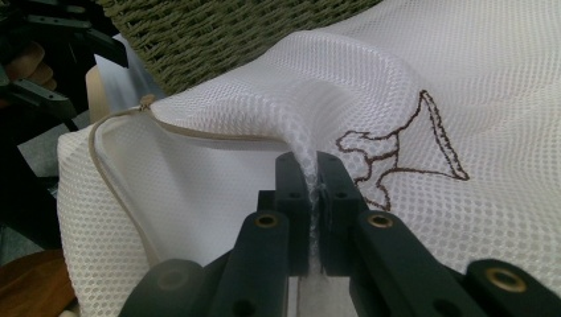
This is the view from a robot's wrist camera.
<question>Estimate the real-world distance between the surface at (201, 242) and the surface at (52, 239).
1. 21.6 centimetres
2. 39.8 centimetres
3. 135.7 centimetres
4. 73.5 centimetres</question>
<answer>2</answer>
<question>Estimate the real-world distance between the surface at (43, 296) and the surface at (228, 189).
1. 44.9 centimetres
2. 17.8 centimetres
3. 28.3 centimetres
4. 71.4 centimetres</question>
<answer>3</answer>
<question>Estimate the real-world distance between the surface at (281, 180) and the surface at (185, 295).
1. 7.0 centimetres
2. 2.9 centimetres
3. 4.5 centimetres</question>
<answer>3</answer>
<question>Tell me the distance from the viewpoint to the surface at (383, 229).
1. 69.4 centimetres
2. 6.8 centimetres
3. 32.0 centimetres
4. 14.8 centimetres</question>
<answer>2</answer>
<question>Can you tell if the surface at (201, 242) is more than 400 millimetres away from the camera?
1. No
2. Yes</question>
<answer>1</answer>
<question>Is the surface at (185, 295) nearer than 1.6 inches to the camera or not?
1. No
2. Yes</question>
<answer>1</answer>
